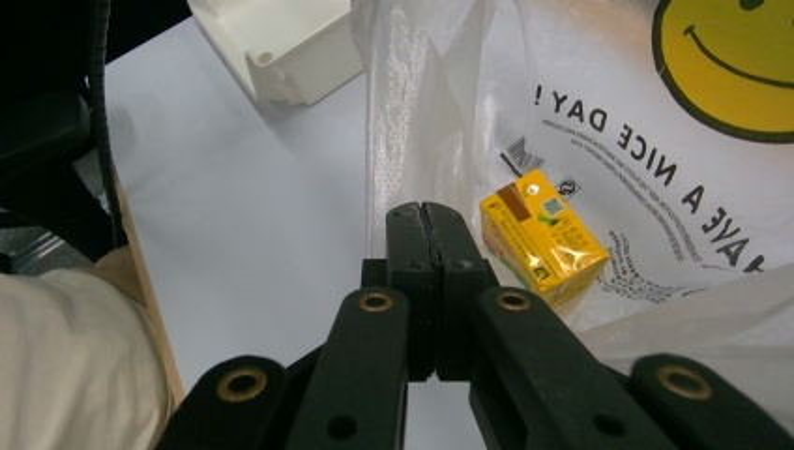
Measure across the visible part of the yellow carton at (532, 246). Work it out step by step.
Real span ~ 4.6 cm
Edge pixels: (507, 267), (574, 213)
Apparent span = sqrt((574 - 507)**2 + (267 - 213)**2) = 86 px
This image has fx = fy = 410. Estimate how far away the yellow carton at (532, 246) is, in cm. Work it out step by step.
Depth = focal length * real span / apparent span = 410 * 4.6 / 86 = 21.9 cm
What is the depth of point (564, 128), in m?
0.303
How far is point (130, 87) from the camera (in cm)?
54.0
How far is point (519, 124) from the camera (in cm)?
33.5
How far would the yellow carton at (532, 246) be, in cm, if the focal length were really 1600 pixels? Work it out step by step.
Depth = focal length * real span / apparent span = 1600 * 4.6 / 86 = 85.6 cm
